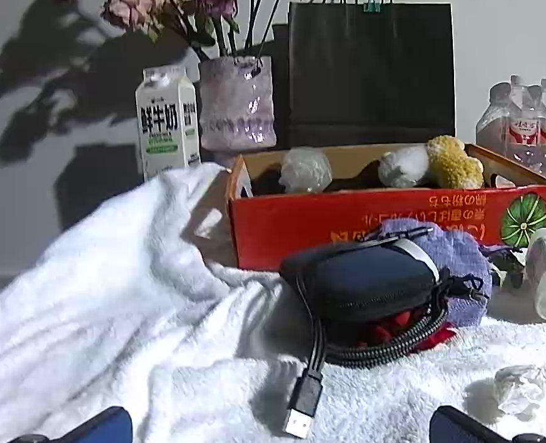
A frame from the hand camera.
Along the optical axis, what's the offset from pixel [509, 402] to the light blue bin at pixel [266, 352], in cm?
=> I don't see any light blue bin in this image.
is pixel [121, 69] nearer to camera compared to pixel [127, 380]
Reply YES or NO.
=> NO.
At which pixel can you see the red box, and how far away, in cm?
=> [386, 211], 40.0 cm
